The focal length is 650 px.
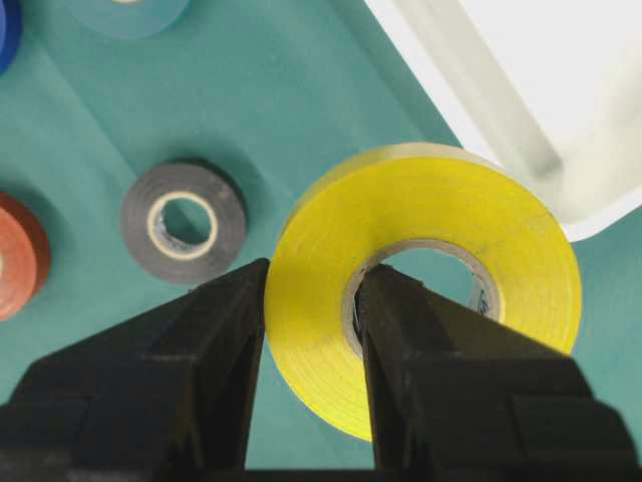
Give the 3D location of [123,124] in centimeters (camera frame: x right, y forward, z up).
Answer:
(-10.2, 34.2, 6.6)

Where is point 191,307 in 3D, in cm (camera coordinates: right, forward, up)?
(-2.2, 11.1, -1.0)

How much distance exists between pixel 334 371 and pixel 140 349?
64mm

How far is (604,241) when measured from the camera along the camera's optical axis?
14.23 inches

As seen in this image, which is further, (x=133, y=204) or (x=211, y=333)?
(x=133, y=204)

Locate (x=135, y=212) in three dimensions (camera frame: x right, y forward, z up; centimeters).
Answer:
(-9.5, 34.1, 2.0)

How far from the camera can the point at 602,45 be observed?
328 millimetres

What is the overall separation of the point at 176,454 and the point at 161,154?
28.6cm

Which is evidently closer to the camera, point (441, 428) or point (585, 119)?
point (441, 428)

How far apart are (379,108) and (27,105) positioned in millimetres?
184

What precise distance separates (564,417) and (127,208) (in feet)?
0.971

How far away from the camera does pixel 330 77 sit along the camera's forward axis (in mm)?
334

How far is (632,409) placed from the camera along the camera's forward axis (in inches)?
15.60

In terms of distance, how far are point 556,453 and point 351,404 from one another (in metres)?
0.078

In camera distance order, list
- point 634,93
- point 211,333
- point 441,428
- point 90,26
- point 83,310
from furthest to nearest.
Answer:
point 83,310 → point 634,93 → point 90,26 → point 211,333 → point 441,428

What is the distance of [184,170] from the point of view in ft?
1.094

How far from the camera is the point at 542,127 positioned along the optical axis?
341mm

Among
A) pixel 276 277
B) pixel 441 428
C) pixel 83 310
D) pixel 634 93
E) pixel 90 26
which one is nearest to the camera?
pixel 441 428

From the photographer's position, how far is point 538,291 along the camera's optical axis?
0.139m

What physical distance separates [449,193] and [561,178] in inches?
9.30

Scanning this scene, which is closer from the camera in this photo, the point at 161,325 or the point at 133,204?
the point at 161,325

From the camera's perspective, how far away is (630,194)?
12.40 inches

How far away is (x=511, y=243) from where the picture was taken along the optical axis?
0.136 metres
